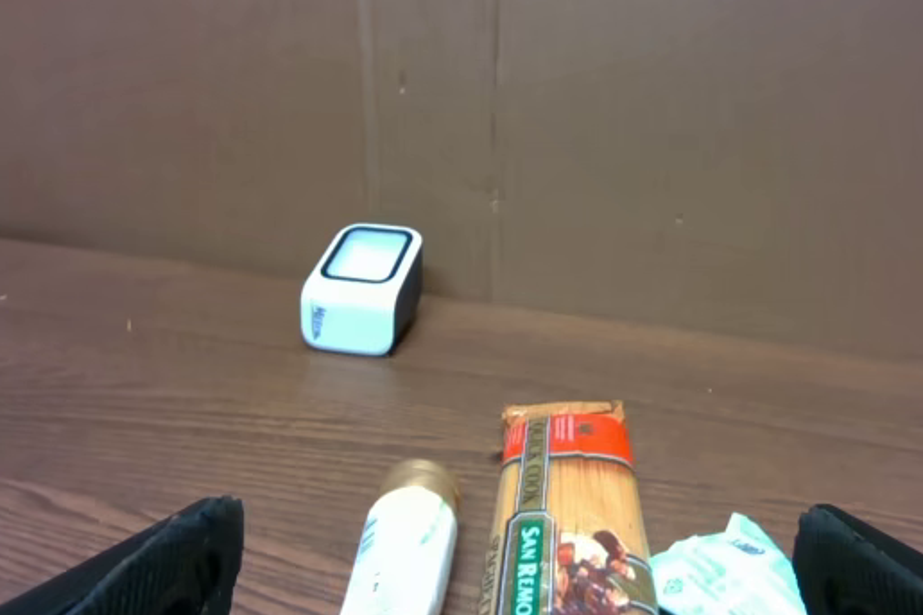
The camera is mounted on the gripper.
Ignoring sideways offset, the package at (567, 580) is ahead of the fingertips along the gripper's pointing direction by 4.7 inches.
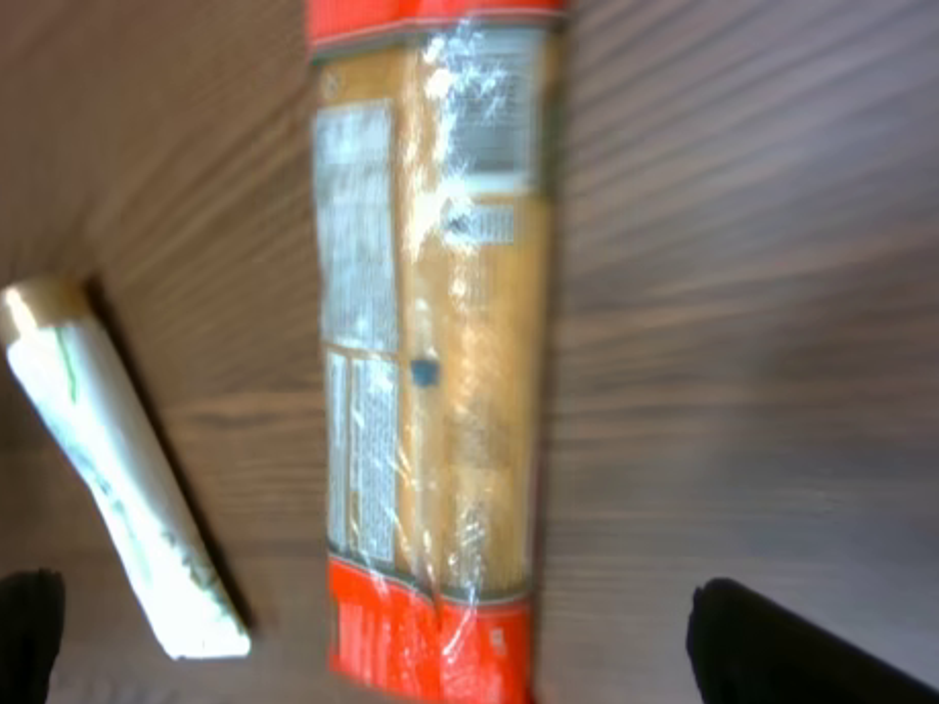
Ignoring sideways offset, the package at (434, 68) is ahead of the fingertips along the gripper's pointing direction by 5.5 inches.
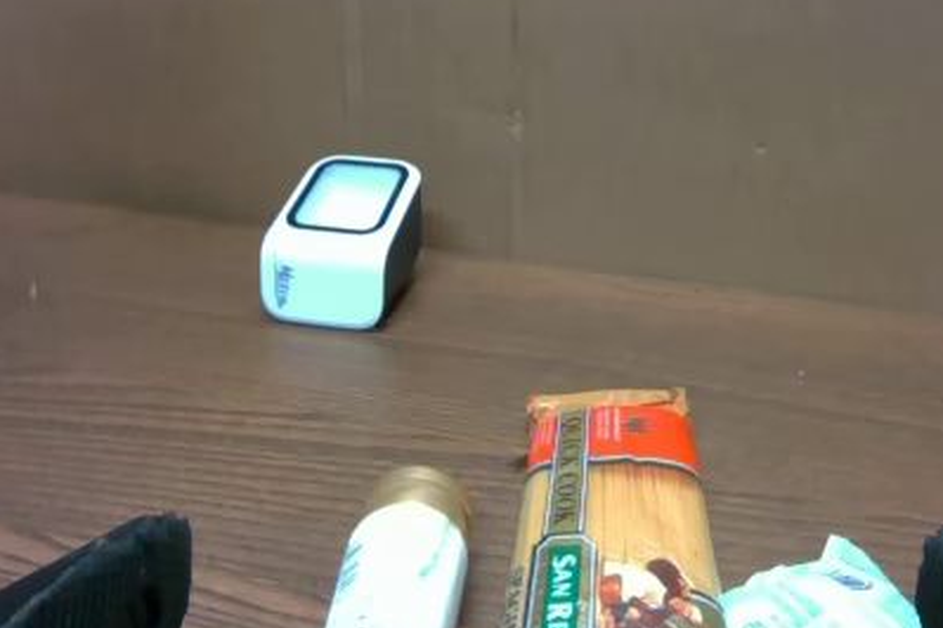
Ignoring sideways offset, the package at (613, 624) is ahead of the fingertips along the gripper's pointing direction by 4.7 inches.
